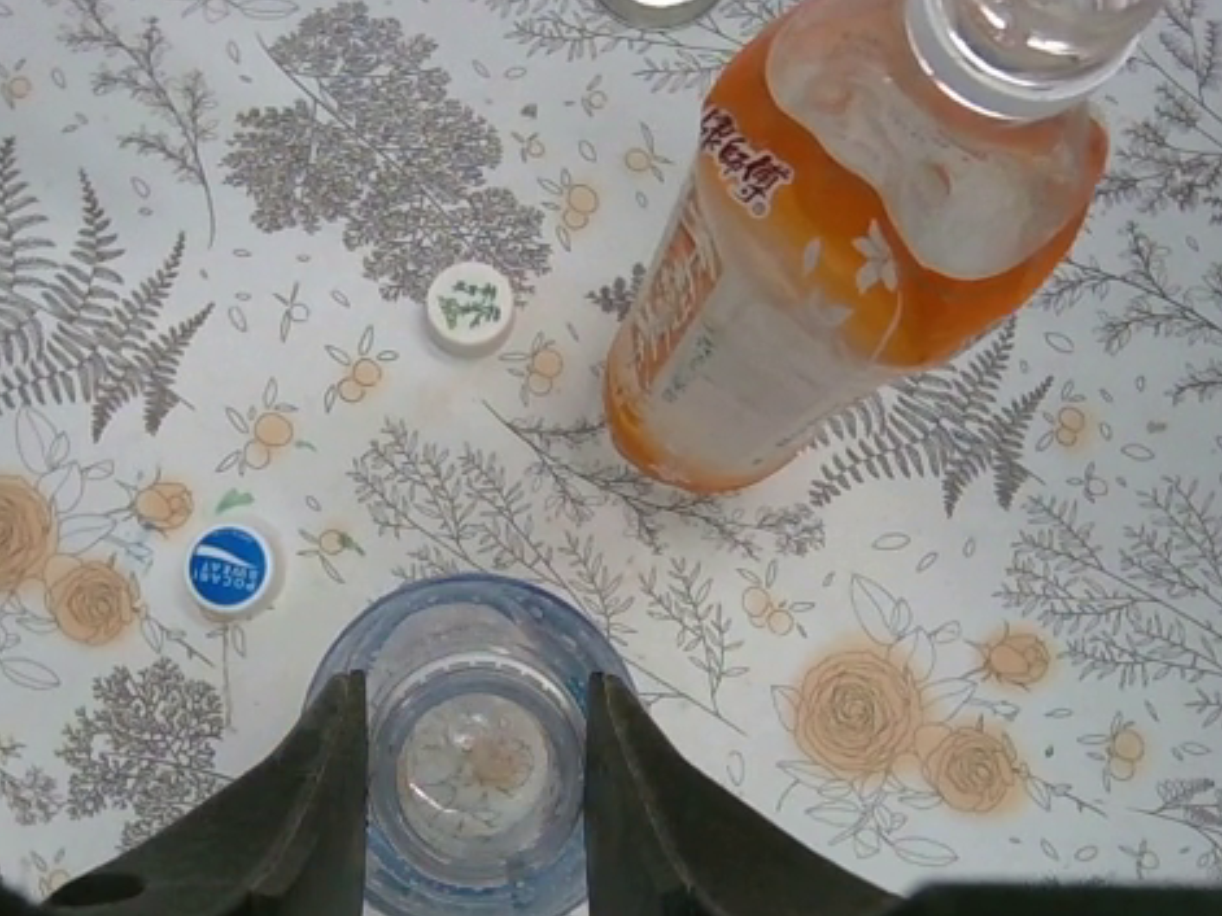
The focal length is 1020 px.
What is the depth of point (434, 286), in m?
0.34
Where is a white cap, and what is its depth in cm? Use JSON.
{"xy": [473, 299], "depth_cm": 33.5}
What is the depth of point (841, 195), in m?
0.17
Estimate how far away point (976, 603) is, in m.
0.33
